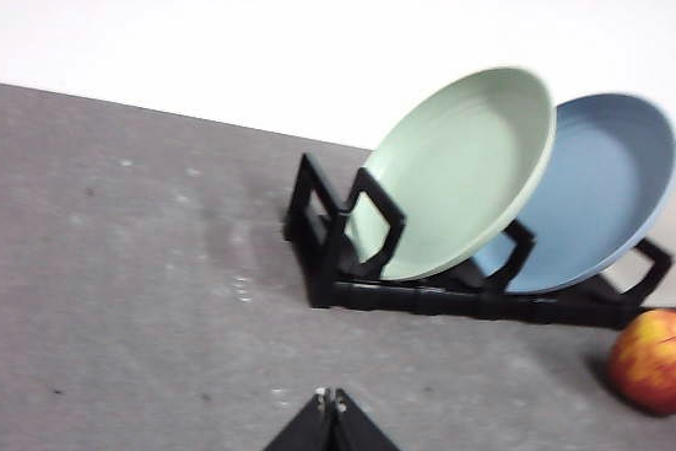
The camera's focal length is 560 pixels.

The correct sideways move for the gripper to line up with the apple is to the right.
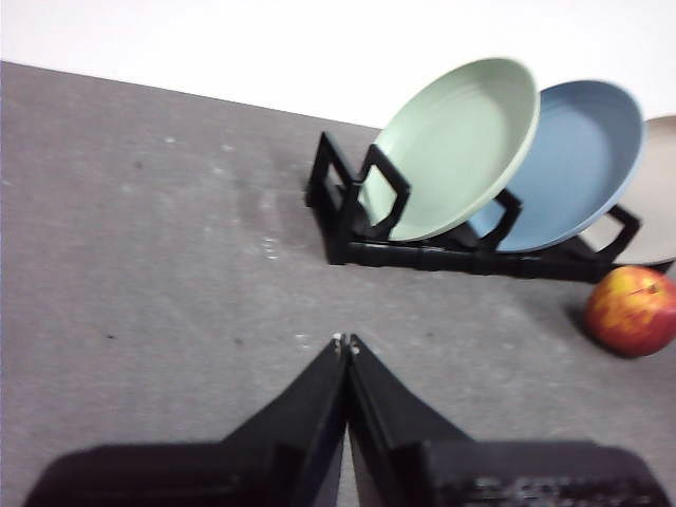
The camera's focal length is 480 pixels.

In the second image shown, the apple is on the right.
